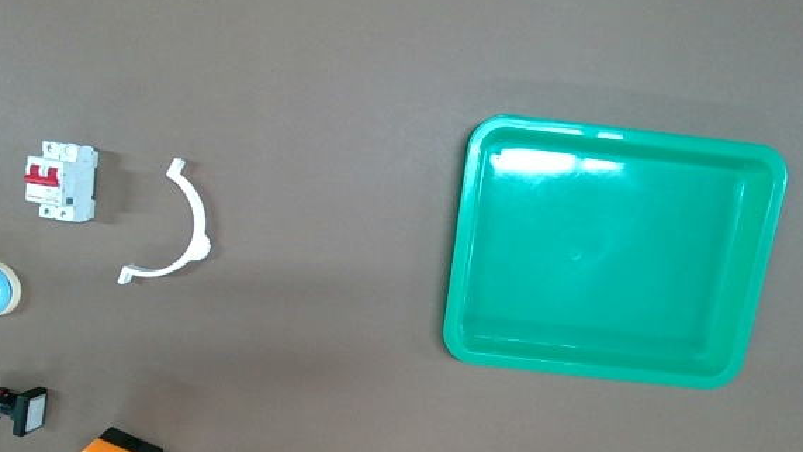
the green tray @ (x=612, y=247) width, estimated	327 mm.
